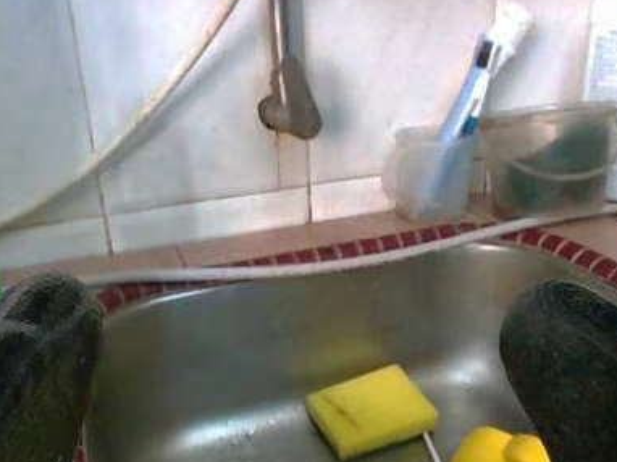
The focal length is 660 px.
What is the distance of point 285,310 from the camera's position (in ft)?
1.793

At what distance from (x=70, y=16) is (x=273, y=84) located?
0.168 meters

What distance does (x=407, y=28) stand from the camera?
603mm

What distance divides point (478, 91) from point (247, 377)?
31.1 centimetres

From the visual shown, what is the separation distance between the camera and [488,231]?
0.585m

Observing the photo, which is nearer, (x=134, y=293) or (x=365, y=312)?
(x=134, y=293)

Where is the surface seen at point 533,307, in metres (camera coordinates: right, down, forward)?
(0.033, 0.011, 0.098)

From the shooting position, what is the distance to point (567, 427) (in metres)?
0.088

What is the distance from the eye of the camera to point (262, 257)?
1.822 ft

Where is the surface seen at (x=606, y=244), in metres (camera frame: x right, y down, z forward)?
(0.244, 0.012, 0.552)

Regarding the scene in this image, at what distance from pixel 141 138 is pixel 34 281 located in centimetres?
47.6

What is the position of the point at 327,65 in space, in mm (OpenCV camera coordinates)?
(15, -147, 587)

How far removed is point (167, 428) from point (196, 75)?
0.974ft

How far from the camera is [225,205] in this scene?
1.947 ft

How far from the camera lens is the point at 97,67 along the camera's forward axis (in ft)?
1.703

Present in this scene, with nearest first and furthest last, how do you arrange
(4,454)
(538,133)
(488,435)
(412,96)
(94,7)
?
(4,454), (488,435), (94,7), (538,133), (412,96)

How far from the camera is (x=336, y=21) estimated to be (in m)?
0.578

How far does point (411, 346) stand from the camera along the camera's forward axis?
0.601 m

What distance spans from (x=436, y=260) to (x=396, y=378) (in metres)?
0.112

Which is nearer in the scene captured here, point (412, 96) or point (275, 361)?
point (275, 361)

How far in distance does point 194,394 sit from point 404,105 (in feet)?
1.078

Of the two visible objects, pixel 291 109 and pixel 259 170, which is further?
pixel 259 170

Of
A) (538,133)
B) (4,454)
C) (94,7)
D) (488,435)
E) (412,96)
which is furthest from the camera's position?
(412,96)
